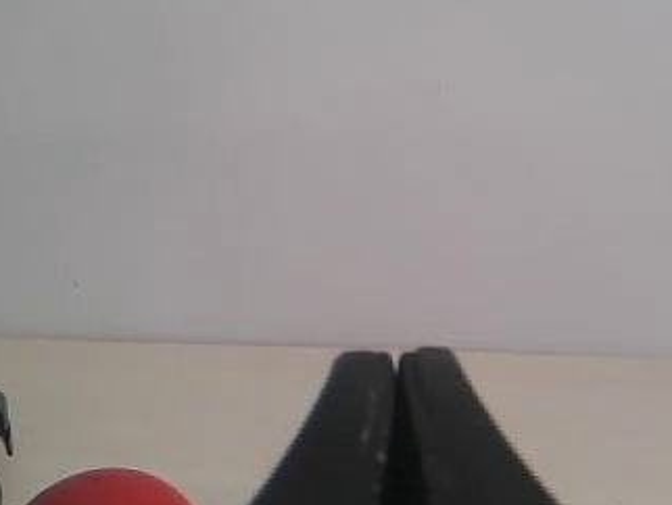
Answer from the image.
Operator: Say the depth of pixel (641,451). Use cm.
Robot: approximately 59.5 centimetres
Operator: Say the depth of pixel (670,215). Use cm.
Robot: approximately 65.3 centimetres
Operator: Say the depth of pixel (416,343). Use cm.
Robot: approximately 72.8 centimetres
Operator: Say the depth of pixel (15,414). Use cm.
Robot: approximately 68.1 centimetres
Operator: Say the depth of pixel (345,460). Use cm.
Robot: approximately 9.3 centimetres
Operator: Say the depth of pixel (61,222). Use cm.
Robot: approximately 73.7 centimetres
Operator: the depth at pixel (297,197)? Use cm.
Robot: approximately 69.5 centimetres
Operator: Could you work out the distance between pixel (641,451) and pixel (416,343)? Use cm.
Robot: approximately 18.4 centimetres
